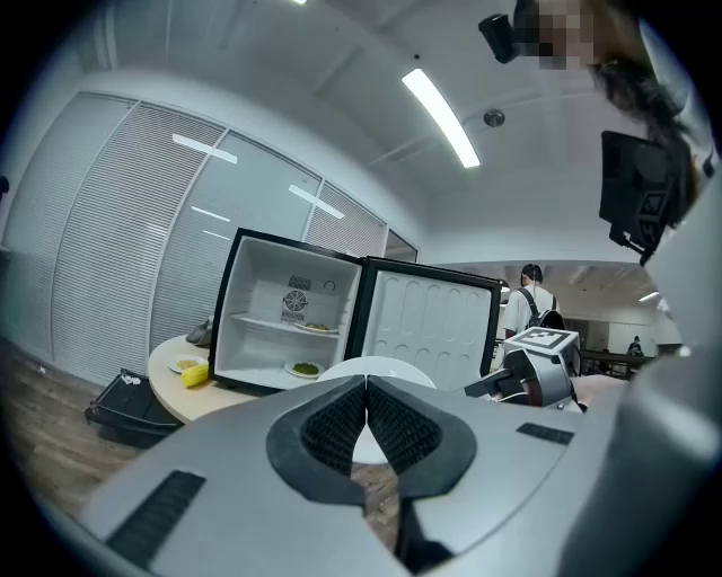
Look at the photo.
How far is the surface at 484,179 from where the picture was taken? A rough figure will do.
2.1 m
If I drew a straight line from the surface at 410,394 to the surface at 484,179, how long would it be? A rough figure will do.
3.4 m
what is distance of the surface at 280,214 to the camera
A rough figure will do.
1.4 m
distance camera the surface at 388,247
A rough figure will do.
2.7 m
